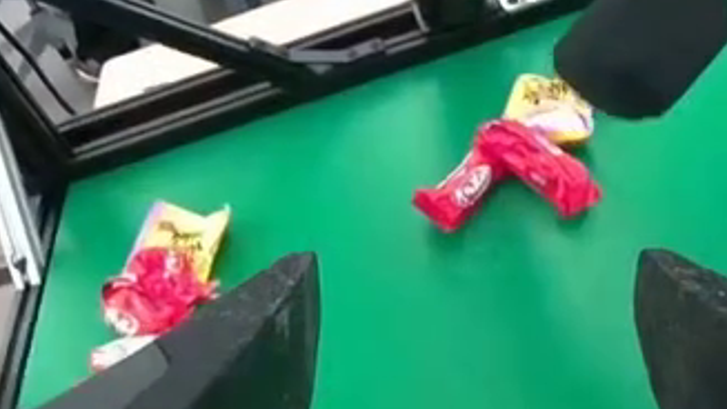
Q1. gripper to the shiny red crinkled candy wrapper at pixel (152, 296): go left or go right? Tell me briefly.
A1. From what I can see, left.

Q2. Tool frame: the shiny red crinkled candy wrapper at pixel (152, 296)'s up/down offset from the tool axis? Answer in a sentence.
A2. Moving 17.8 cm down aligns it.

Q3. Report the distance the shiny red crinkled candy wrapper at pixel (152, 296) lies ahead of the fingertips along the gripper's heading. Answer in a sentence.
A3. It's 29.5 cm.

